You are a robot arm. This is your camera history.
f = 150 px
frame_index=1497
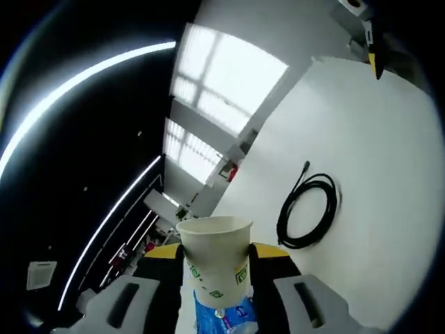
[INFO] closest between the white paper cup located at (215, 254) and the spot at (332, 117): white paper cup located at (215, 254)
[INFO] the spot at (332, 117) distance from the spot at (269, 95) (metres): 1.97
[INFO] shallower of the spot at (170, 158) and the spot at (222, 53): spot at (222, 53)
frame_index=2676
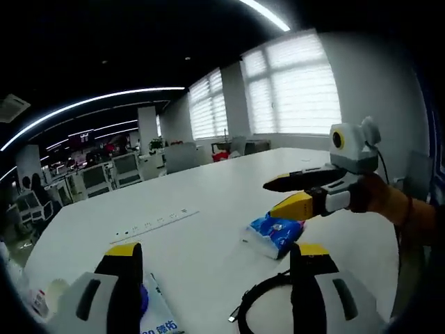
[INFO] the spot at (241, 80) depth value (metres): 2.53
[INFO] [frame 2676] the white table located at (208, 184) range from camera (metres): 0.69
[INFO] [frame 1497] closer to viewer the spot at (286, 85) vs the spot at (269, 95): spot at (286, 85)
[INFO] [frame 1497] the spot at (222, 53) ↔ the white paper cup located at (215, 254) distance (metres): 2.48
